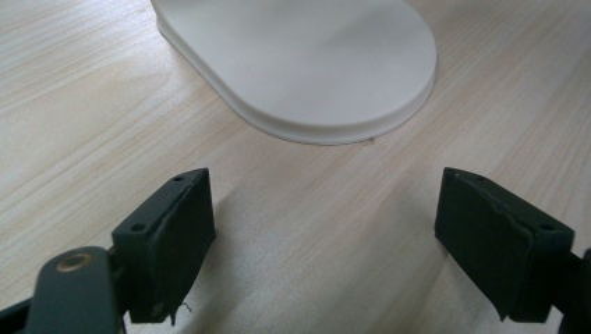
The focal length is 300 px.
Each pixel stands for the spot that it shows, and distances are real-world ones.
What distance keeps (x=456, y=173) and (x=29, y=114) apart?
17.1 cm

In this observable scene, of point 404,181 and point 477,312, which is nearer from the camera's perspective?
point 477,312

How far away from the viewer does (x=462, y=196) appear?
7.8 cm

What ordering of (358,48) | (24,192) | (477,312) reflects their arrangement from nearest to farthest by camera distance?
1. (477,312)
2. (24,192)
3. (358,48)

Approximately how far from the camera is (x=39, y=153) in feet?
0.41

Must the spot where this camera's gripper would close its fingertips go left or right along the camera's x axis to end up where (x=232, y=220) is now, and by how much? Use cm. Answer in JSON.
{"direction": "left", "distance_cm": 3.3}

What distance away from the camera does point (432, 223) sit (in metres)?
0.11

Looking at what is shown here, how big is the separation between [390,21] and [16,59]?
0.19 meters

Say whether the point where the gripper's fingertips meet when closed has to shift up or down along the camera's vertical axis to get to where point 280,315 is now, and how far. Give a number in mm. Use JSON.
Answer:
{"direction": "down", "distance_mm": 40}

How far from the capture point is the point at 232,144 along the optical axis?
125 millimetres

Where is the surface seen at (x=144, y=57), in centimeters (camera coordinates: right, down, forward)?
(-7.5, -5.5, 15.0)

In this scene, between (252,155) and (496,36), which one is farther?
(496,36)

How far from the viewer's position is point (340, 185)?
11.7 centimetres

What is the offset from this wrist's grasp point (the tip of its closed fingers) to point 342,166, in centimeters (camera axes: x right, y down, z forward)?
(0.9, -0.8, 0.7)

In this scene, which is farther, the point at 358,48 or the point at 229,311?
the point at 358,48

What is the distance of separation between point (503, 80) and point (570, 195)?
0.06 m

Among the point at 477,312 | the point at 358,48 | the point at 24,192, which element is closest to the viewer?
the point at 477,312

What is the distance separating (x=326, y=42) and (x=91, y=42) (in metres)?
0.12

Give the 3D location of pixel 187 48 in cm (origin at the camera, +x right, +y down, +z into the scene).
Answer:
(-5.2, -5.7, 14.4)

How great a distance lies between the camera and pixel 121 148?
125 mm

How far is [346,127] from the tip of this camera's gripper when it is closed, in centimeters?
2.7

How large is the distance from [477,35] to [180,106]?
5.97 inches

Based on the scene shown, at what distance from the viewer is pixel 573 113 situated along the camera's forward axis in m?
0.13

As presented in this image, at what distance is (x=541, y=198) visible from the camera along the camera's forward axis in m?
0.11

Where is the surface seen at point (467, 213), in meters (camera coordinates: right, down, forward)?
(0.043, 0.012, 0.076)

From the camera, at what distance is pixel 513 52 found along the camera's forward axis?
14.8cm

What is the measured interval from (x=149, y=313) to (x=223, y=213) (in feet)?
0.17
